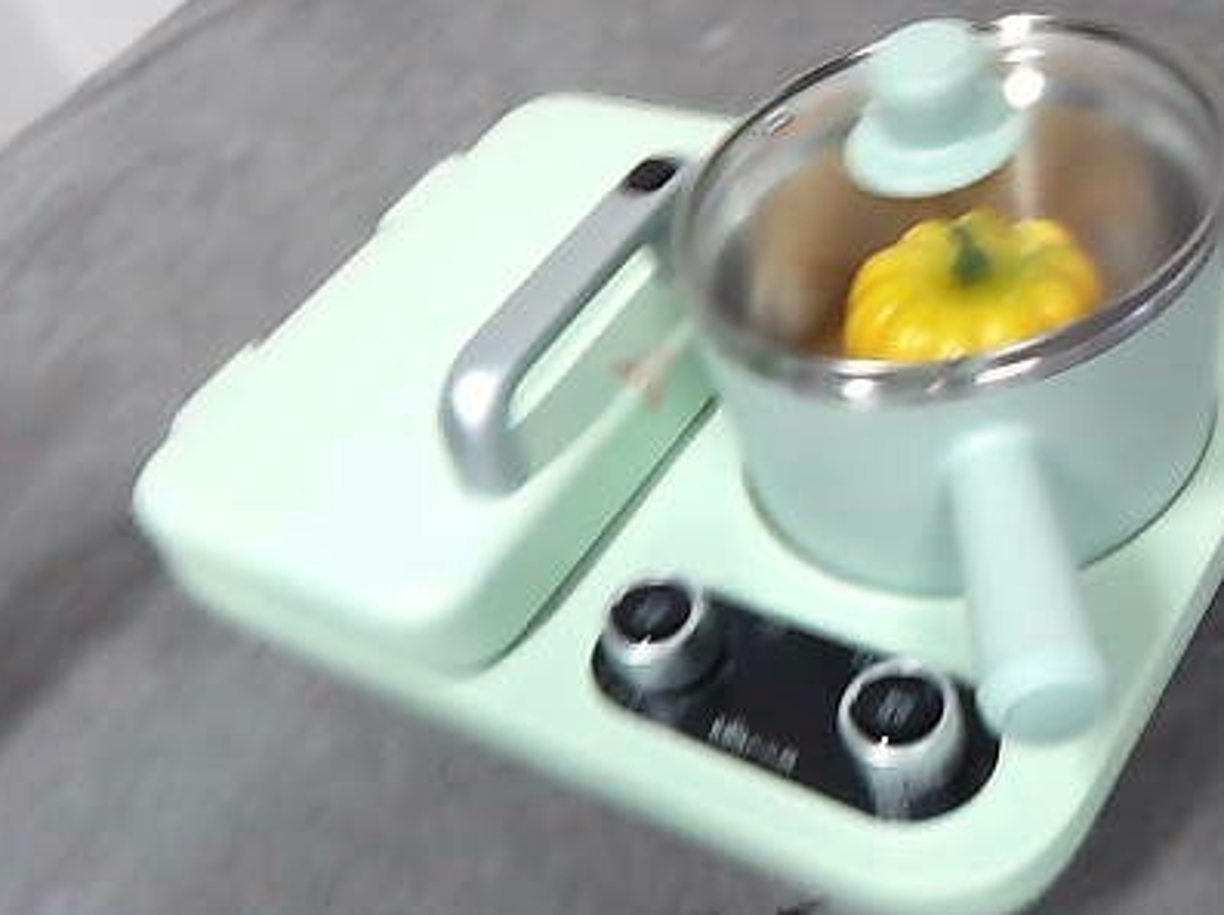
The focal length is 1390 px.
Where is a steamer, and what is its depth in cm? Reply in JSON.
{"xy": [972, 463], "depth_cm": 36.6}
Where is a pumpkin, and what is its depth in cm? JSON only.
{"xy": [972, 278], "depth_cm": 42.5}
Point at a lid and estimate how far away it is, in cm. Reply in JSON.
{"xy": [1096, 155], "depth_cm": 41.1}
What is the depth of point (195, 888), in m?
0.488
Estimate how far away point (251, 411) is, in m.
0.499
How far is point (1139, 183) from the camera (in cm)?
40.0
